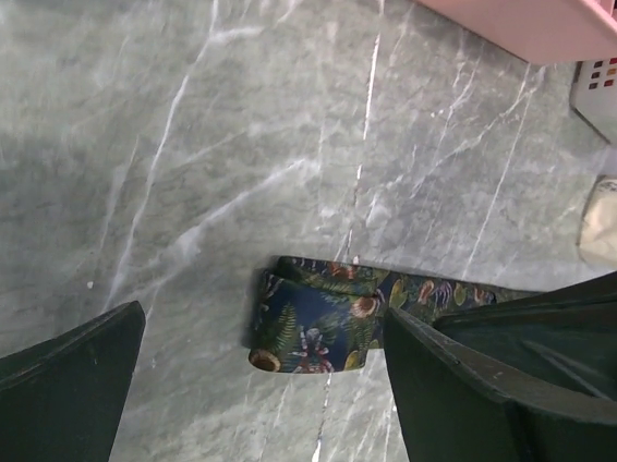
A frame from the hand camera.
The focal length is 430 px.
How far should you strafe to line up with the pink box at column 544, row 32?
Answer:
right 184 mm
How far does the TCP still need to travel forward to reach the level of the pink box?
Answer:
225 mm
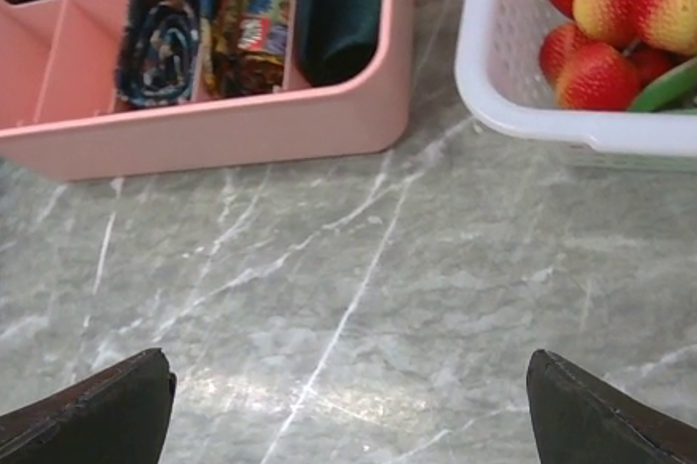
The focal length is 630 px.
How far should you strafe to line up with the pink tray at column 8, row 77?
Answer:
left 257 mm
How far does the TCP still need to travel forward to reach the level of the pink tray?
Answer:
320 mm
